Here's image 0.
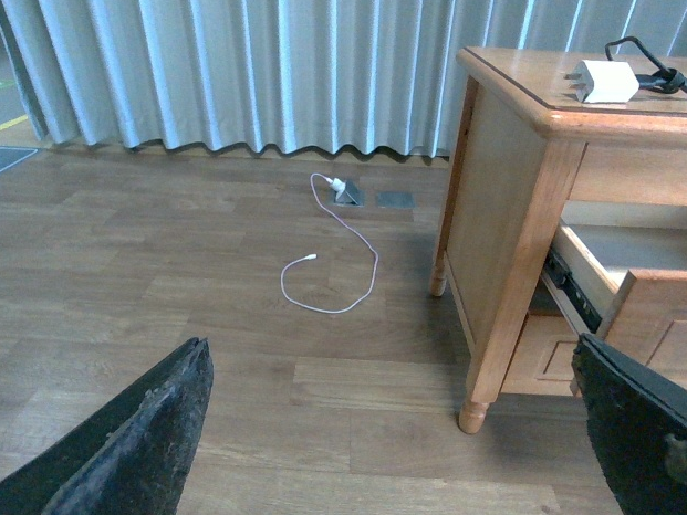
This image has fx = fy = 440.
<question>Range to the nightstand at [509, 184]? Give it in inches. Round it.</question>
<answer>I'd estimate 21 inches.</answer>
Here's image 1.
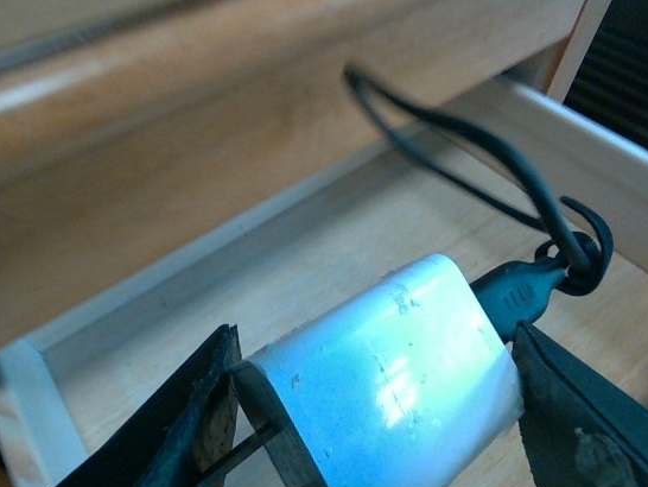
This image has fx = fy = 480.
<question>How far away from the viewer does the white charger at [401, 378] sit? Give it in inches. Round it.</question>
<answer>3 inches or so.</answer>
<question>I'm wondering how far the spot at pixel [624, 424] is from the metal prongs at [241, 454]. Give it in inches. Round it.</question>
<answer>My estimate is 2 inches.</answer>
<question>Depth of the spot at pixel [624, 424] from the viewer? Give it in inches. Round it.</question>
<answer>Somewhere near 3 inches.</answer>
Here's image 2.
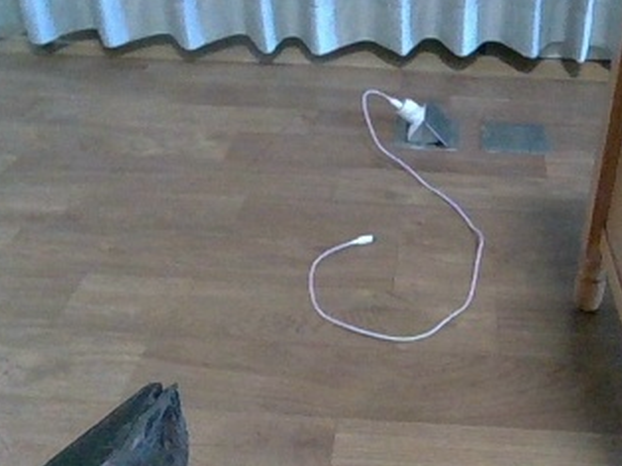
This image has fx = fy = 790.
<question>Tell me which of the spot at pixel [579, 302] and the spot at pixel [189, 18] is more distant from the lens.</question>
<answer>The spot at pixel [189, 18], by depth.</answer>
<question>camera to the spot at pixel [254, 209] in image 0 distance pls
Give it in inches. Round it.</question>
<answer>Somewhere near 55 inches.</answer>
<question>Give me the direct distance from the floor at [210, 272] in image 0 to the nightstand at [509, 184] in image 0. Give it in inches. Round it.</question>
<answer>roughly 31 inches</answer>
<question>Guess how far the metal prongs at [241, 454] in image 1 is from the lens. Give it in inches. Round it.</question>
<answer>Approximately 3 inches.</answer>
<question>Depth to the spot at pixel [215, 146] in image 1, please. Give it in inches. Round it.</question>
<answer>The spot at pixel [215, 146] in image 1 sits about 7 inches away.</answer>
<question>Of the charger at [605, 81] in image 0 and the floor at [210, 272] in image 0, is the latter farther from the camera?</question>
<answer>yep</answer>
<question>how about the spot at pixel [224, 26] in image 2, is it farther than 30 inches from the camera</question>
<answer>yep</answer>
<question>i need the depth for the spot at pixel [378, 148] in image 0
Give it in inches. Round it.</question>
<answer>Approximately 74 inches.</answer>
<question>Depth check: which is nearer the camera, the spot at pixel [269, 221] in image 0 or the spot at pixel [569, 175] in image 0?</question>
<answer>Looks like the spot at pixel [569, 175] in image 0.</answer>
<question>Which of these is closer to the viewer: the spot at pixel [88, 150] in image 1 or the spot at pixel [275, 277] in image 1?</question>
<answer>Looks like the spot at pixel [88, 150] in image 1.</answer>
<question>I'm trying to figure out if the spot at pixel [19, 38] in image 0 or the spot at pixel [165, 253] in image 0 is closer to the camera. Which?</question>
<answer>It looks like the spot at pixel [165, 253] in image 0 is nearer.</answer>
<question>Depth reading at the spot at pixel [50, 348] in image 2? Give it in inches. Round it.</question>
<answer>The camera is 39 inches from the spot at pixel [50, 348] in image 2.</answer>
